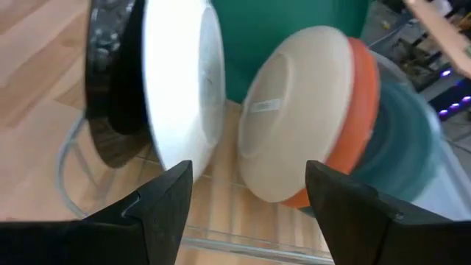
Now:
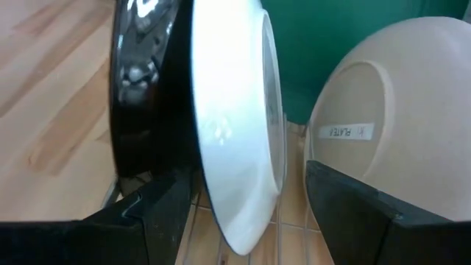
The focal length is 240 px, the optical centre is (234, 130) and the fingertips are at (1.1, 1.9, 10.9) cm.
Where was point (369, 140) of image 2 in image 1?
[277, 109]
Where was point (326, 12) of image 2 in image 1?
[268, 12]
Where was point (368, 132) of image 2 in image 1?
[278, 104]
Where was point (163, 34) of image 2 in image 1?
[124, 10]
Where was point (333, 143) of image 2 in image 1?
[258, 115]
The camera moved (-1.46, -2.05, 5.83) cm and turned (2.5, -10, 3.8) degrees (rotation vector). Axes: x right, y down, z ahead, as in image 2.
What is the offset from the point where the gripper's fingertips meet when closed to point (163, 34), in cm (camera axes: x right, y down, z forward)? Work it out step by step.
Same point in image 1: (124, 10)
Lens distortion: small
With the camera's turn undone = (124, 10) rotated by (-2.5, 10, -3.8) degrees = (166, 35)
Parallax in x = 166 - 163 = 3 px, too small to triangulate
Depth by eye: about 9.2 cm
Right of the camera = (x - centre x) * depth / focal length = (163 - 234) * 9.2 / 240 = -2.7 cm
Down from the camera = (y - centre y) * depth / focal length = (34 - 130) * 9.2 / 240 = -3.7 cm
From the fingertips = (right, down, depth) - fingertips = (-2.7, -3.7, 9.2) - (1.1, 1.9, 10.9) = (-3.8, -5.6, -1.7) cm
Between the fingers? no
